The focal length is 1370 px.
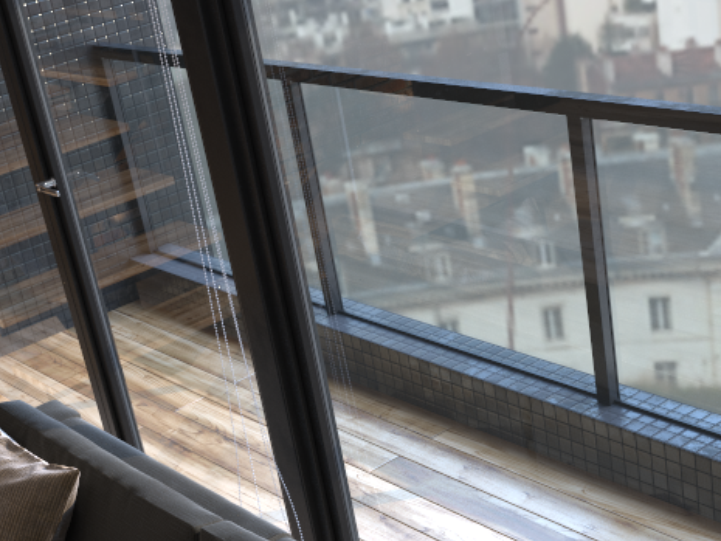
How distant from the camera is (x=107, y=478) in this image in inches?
110

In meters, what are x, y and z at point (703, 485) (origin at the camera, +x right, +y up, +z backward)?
(0.55, -0.35, -2.18)

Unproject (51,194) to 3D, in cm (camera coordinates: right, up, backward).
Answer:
(-81, 20, -366)

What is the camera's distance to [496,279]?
2420 mm

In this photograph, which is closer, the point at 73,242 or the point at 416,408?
the point at 416,408

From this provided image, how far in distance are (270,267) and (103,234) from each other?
2.83 ft

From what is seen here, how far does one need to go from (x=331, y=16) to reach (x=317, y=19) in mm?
45

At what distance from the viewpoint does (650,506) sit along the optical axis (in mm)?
2304

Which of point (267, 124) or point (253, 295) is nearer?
point (267, 124)

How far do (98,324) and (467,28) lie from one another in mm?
1940

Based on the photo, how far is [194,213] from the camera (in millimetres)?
3214

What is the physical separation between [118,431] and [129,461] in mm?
987

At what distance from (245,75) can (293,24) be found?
0.20 m

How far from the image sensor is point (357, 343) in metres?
2.85

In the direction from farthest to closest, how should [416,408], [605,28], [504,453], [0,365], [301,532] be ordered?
[0,365] > [301,532] > [416,408] > [504,453] > [605,28]

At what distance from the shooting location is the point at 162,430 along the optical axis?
383 cm

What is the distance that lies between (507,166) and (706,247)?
16.0 inches

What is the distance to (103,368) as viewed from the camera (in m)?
3.95

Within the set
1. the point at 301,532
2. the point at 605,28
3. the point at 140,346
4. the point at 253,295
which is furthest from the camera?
the point at 140,346

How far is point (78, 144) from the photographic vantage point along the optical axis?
3581mm

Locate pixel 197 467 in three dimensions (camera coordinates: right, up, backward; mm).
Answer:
(-446, -538, -3726)

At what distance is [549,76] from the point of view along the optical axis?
7.04 feet

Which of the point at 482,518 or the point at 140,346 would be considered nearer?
the point at 482,518
